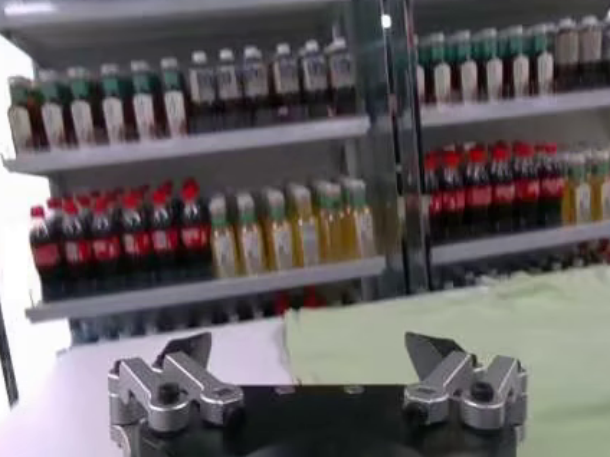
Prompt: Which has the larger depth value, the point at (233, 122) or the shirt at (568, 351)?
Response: The point at (233, 122)

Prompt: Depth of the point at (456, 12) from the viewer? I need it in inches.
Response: 43.8 inches

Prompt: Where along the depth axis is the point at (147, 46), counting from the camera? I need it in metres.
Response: 1.092 metres

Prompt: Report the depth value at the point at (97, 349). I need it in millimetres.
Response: 540 millimetres

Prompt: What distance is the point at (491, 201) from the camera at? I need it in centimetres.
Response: 101.1 centimetres

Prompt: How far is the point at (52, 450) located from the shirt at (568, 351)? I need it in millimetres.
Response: 454 millimetres

